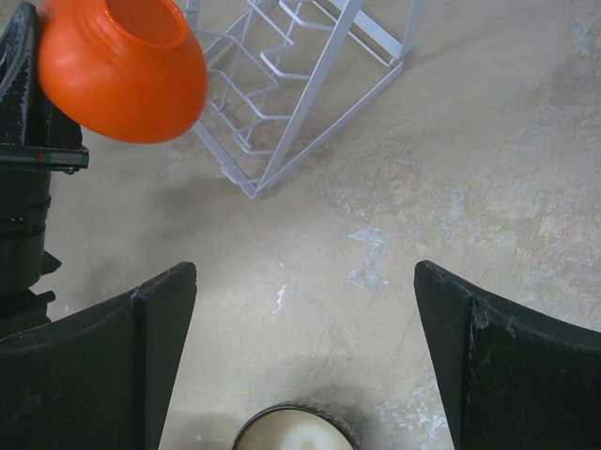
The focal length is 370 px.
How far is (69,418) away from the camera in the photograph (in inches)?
2.98

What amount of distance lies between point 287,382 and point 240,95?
0.294 m

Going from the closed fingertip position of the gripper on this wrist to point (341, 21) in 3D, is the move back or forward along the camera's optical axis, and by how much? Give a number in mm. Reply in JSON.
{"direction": "forward", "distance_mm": 83}

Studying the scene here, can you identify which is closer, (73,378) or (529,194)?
(73,378)

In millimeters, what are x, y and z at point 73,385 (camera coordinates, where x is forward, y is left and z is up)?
(77, 49, -33)

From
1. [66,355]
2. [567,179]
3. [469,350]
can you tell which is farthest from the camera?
[567,179]

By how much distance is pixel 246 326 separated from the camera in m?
0.360

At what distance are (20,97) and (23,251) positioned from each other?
119mm

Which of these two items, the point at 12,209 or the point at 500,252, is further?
the point at 500,252

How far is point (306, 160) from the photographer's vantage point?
36.3cm

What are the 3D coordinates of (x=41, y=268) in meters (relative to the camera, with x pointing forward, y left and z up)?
(0.307, 0.223, -0.033)

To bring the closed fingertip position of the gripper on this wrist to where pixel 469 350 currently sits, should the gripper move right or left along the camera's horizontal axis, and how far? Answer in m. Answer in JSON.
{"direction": "right", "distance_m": 0.044}

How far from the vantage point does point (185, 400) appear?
367mm

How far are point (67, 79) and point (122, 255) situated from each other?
0.792ft

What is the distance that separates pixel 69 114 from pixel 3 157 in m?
0.049

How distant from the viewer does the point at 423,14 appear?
1.148 ft

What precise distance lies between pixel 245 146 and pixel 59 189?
245mm

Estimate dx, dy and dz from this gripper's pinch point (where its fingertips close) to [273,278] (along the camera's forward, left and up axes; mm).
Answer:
(208, 31, -32)

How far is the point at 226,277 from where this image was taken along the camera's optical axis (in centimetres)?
37.1

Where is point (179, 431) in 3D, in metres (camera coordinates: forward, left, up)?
(0.365, 0.127, -0.202)

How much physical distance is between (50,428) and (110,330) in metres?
0.024

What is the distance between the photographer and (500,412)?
8.0 centimetres

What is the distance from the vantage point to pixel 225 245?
14.76 inches

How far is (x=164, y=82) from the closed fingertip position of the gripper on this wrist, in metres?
0.153

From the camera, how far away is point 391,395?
1.044 ft

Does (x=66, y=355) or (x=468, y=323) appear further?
(x=468, y=323)

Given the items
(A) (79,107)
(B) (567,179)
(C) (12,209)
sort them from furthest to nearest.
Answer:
(B) (567,179) > (C) (12,209) > (A) (79,107)
